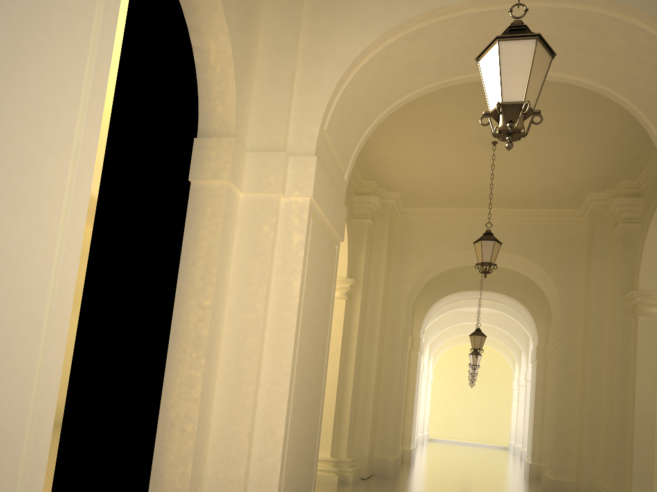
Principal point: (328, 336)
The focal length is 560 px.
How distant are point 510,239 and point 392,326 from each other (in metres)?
3.49

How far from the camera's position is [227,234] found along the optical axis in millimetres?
5428

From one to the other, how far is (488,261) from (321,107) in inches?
203

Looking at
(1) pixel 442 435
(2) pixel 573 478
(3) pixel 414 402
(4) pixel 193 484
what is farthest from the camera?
(1) pixel 442 435

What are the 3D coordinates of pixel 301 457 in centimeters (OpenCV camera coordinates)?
(-29, 128, 590)

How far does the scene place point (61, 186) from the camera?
2279 millimetres

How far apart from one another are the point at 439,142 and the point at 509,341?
21178 millimetres

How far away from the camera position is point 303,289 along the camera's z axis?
562 cm

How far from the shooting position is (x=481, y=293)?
18.2m

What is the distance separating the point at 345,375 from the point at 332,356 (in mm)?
556

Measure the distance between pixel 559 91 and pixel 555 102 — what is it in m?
0.30

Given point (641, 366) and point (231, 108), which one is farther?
point (641, 366)

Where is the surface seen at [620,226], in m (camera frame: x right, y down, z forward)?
(5.81, -2.18, 11.20)

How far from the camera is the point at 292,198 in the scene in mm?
5620

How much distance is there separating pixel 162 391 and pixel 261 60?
3.52 meters

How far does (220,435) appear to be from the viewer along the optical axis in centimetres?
534

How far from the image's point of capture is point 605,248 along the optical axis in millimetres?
11952

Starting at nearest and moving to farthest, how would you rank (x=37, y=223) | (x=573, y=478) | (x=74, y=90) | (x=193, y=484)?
(x=37, y=223) → (x=74, y=90) → (x=193, y=484) → (x=573, y=478)

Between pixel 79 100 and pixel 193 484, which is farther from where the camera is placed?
pixel 193 484

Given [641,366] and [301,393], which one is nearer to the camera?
[301,393]

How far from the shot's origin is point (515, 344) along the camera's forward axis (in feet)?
97.7

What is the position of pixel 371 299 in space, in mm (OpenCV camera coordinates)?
(989, -836, 13022)

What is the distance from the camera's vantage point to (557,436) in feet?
41.3
